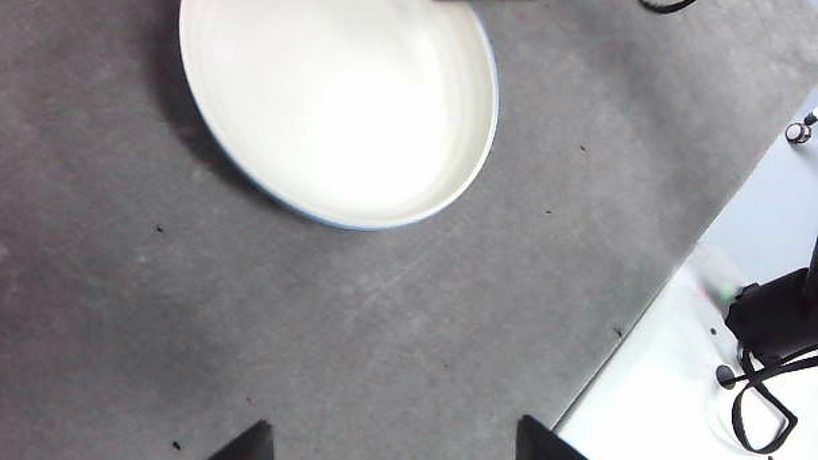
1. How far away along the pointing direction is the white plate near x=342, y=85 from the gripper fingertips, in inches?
I'd say 14.0in.
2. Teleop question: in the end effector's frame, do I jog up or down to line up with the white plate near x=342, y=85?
It's up in the gripper's frame.
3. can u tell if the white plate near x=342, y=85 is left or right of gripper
Hmm, left.
